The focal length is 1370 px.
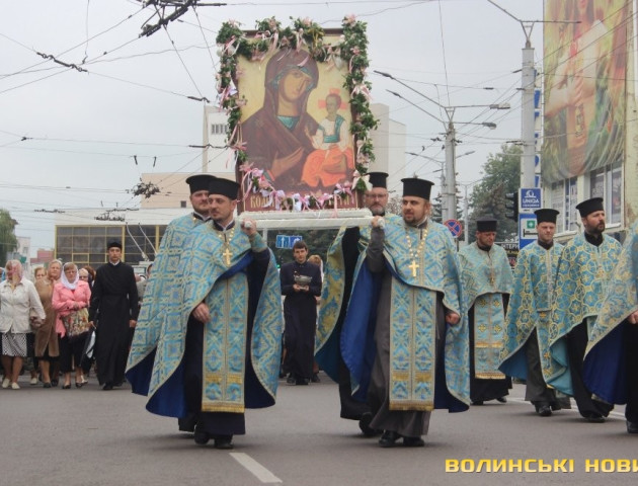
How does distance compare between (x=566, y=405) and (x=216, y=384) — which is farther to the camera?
(x=566, y=405)

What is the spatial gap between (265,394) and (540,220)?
5.42 meters

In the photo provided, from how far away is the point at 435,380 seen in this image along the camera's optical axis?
35.9 feet

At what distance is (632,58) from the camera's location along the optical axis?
43219 millimetres

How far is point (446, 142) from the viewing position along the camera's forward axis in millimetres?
43906

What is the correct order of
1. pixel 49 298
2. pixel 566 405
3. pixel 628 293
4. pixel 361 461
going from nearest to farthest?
pixel 361 461 → pixel 628 293 → pixel 566 405 → pixel 49 298

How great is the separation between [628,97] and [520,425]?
107 ft

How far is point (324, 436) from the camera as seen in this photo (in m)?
11.3

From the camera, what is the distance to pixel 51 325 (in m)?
20.0

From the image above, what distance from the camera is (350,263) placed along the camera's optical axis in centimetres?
1137

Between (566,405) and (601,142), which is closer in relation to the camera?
(566,405)

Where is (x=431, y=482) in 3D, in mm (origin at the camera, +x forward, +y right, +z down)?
(8234, 678, 1438)

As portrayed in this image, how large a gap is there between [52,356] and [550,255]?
8293 millimetres

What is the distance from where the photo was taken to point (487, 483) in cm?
819

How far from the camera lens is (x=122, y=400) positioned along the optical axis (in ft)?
53.9

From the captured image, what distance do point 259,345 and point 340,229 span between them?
123cm

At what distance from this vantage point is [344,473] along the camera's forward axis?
867 centimetres

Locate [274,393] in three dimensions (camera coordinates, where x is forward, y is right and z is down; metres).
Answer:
(10.78, -0.35, 1.18)

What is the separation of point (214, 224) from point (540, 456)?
307cm

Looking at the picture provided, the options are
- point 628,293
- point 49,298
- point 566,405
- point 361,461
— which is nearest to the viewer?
point 361,461

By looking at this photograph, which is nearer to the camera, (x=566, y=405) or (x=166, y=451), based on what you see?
(x=166, y=451)

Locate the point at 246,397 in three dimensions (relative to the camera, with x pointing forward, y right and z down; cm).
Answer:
(1078, -57, 121)

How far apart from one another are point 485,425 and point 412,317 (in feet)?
7.57
